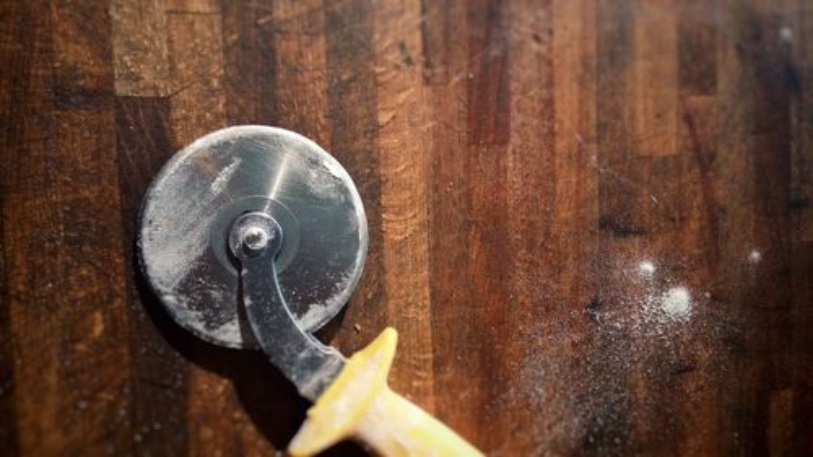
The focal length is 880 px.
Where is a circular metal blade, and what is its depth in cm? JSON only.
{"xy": [233, 194], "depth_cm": 39.5}
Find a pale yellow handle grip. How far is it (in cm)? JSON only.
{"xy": [374, 412], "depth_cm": 37.9}
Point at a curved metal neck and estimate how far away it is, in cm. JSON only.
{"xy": [275, 311], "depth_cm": 38.4}
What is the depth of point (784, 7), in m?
0.46
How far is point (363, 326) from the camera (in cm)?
41.9
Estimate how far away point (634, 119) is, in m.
0.45
